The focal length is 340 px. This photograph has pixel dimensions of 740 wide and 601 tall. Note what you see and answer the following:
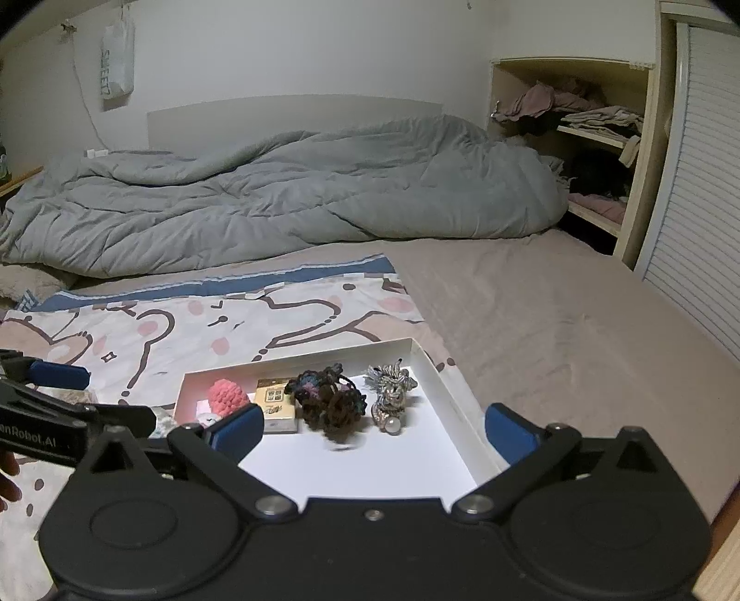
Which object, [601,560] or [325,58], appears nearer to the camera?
[601,560]

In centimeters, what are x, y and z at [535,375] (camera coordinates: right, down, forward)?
(24.5, 8.4, 49.3)

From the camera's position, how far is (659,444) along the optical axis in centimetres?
35.4

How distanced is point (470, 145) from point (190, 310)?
1.031 m

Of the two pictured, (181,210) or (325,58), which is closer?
(181,210)

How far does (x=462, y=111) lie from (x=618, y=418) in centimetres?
133.1

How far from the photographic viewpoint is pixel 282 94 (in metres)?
1.030

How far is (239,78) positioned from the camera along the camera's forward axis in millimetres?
946

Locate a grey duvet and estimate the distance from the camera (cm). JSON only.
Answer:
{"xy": [278, 199], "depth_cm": 80.8}

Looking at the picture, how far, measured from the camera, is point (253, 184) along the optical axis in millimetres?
908

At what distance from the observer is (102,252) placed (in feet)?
2.121

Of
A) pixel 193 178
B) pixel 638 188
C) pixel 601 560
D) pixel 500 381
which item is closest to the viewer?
pixel 601 560

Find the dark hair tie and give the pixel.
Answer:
[331,402]

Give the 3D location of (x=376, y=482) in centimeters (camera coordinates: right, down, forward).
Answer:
(-0.2, 16.8, 33.1)

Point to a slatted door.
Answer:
(694, 185)

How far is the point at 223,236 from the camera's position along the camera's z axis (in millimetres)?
759

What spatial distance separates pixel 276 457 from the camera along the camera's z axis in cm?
35.0

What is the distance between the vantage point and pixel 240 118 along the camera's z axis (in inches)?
40.28

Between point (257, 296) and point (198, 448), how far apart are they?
58.2 centimetres

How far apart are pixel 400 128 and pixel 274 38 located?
604 millimetres
